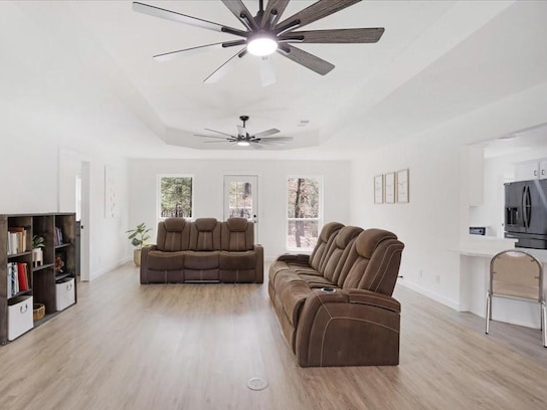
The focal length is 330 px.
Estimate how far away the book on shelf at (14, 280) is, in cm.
323.2
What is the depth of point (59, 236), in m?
4.24
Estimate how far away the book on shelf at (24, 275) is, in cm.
337.5
